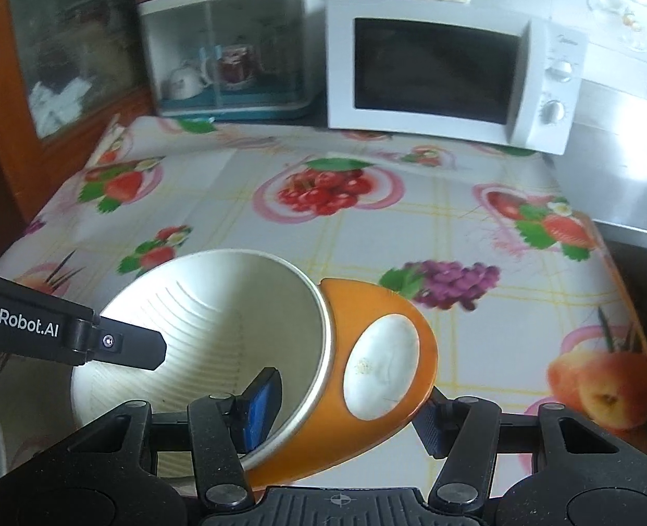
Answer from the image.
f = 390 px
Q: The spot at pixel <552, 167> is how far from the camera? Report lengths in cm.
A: 57.1 cm
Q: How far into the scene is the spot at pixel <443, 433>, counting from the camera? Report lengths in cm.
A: 9.2 cm
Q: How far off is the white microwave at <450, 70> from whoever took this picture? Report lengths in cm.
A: 54.8 cm
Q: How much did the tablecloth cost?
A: Can't tell from the photo.
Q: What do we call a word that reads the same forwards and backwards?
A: A palindrome.
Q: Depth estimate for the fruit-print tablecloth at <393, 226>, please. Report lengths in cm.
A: 41.9 cm
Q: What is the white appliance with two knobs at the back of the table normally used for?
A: It is normally used for heating or cooking food quickly.
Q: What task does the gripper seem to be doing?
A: Gripping or handling a bowl-like container.
